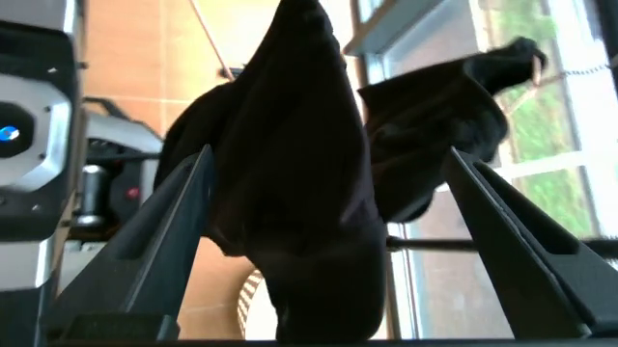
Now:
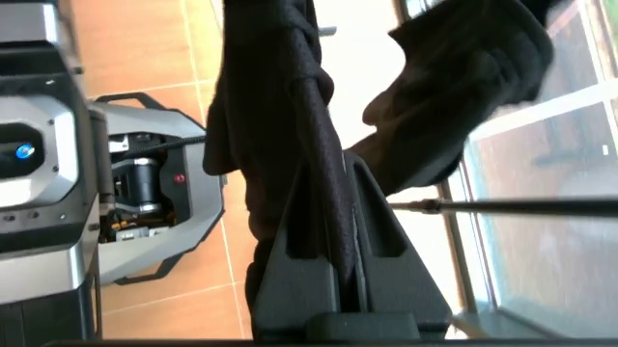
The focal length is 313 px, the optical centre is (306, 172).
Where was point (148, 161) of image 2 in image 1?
[98, 170]
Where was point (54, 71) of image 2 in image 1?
[58, 61]
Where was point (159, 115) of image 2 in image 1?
[122, 124]
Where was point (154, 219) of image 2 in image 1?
[91, 233]
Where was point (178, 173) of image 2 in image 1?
[131, 187]
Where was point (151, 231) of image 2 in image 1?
[84, 246]
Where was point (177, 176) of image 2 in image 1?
[130, 190]
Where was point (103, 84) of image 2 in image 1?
hidden
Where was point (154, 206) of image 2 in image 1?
[94, 219]
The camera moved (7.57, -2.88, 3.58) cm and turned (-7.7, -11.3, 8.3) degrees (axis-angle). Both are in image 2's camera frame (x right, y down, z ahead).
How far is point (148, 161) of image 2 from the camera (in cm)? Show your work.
Same point in image 1: (98, 170)
Lens distortion: small
With the camera's turn undone = (98, 170) rotated by (7.7, 11.3, -8.3) degrees = (176, 153)
Parallax in x = 176 − 148 = 28 px
Pixels from centre = 176 − 306 = -130 px
Depth = (focal length × move right − pixels from centre × move ahead) / parallax = (313 × 7.57 − (-130) × 3.58) / 28 = (2369.41 − (-465.4)) / 28 = 2834.81 / 28 = 101.2 cm
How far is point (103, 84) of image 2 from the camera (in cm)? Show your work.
Same point in image 1: hidden, so can't triangulate
Depth ≈ 122.6 cm
